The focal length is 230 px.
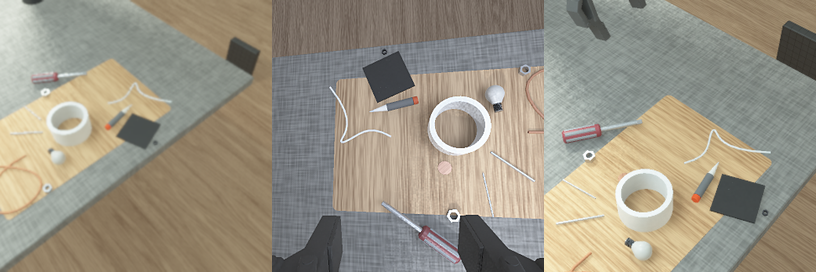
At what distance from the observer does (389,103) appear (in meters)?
0.428

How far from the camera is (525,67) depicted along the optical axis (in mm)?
440

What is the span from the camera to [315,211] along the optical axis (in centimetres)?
41.3

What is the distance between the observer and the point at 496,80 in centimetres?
44.2

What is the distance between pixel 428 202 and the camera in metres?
0.413

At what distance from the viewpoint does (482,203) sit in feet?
1.351

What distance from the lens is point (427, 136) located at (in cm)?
42.9

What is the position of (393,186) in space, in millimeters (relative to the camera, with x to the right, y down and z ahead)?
(-29, 92, 417)

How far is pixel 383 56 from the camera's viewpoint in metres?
0.454

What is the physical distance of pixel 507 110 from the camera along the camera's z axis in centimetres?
43.4
